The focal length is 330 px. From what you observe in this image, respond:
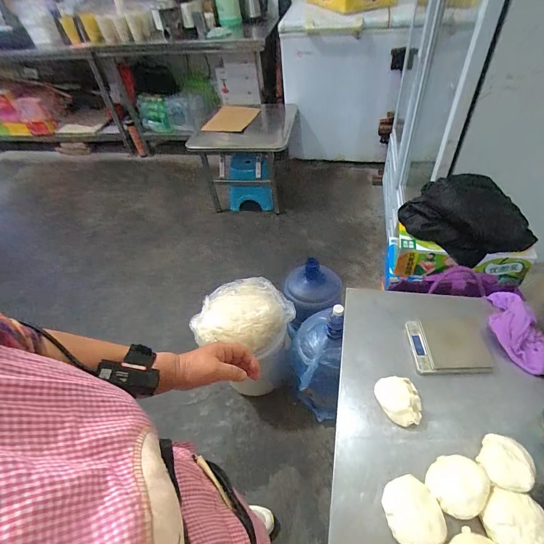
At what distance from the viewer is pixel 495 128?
88.4 centimetres

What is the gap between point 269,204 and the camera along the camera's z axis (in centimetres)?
227.7

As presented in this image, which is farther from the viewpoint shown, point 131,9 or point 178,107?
point 178,107

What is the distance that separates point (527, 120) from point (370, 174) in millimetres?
1727

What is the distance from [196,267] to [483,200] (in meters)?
1.528

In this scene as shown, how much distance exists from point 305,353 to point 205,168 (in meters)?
1.793

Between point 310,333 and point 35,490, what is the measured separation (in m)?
0.972

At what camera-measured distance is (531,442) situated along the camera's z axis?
443 millimetres

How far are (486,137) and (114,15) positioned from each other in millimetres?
2267

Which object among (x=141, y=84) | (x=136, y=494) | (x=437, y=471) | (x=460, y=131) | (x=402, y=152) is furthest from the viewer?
(x=141, y=84)

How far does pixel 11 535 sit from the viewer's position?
145mm

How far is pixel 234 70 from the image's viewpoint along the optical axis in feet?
8.005

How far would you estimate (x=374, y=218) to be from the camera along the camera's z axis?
85.02 inches

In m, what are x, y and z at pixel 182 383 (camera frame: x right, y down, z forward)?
(-0.125, 0.158, 0.457)

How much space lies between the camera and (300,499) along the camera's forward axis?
1058 mm

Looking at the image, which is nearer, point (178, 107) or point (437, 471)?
point (437, 471)

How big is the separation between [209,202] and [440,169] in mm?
1783

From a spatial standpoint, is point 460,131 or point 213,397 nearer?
point 460,131

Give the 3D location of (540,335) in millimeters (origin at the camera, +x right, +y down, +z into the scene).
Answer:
(454, 107, 520)

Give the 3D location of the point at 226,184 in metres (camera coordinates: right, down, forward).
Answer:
(-0.298, -0.583, 2.283)

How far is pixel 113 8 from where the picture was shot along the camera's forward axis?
6.796ft

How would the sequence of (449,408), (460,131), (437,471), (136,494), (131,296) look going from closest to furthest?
(136,494)
(437,471)
(449,408)
(460,131)
(131,296)

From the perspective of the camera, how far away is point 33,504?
159 mm
